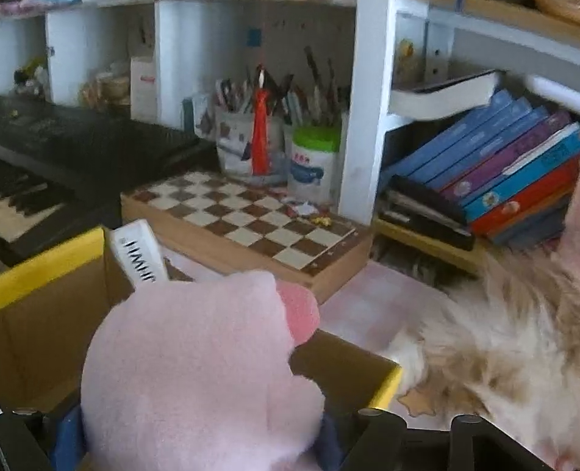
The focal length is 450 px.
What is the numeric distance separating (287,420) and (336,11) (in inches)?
31.62

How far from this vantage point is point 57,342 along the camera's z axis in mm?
307

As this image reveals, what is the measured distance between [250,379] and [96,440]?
4.0 centimetres

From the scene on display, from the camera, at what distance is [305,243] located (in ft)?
1.57

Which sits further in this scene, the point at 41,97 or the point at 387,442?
the point at 41,97

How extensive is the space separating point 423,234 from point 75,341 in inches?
16.05

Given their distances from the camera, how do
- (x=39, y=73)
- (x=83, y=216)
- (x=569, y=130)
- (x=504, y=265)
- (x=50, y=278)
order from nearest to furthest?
(x=50, y=278) → (x=504, y=265) → (x=569, y=130) → (x=83, y=216) → (x=39, y=73)

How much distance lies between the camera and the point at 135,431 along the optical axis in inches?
3.54

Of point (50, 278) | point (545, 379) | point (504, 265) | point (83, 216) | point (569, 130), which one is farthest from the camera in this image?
point (83, 216)

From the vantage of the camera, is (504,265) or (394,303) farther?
(394,303)

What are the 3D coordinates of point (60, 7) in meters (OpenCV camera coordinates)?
(-0.478, -0.528, 0.835)

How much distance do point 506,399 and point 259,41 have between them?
2.581ft

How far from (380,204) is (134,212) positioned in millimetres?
308

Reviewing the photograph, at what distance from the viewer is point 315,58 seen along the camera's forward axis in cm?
79.3

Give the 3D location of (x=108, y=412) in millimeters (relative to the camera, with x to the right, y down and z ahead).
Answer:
(-40, 40, 92)

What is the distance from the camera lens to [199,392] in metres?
0.10

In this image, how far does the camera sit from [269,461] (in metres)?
0.10

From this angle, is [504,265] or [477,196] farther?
[477,196]

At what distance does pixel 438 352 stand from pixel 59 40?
101.8cm

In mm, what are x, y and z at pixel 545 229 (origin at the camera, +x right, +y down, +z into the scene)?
(303, -14, 477)

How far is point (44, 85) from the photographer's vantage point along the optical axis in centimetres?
101.3

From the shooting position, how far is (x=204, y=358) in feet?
0.33

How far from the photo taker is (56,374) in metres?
0.31
